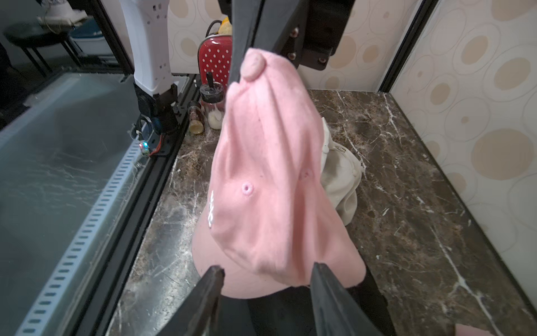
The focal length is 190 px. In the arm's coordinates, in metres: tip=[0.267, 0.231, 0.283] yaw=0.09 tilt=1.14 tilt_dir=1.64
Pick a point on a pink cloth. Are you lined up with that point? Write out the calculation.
Pink cloth: pixel (269, 228)
Going straight down, the gripper lands at: (257, 312)
Error right in the image ≈ 0.000 m
Error up in the image ≈ 0.021 m
Image right, in the arm's axes = (cos(yaw), sin(yaw)) = (cos(0.09), sin(0.09)) = (0.996, 0.090)
Image up, in the arm's axes = (-sin(yaw), cos(yaw)) = (-0.090, 0.996)
Move = error right × image right + error up × image up = 0.000 × (0.996, 0.090) + 0.021 × (-0.090, 0.996) = (-0.002, 0.021) m
Goal = tip + move = (0.267, 0.231) + (-0.002, 0.021) = (0.265, 0.252) m
Length of the move = √((-0.002)² + 0.021²) = 0.021 m
Lined up (within 0.02 m)? 0.021 ≥ 0.02, so no
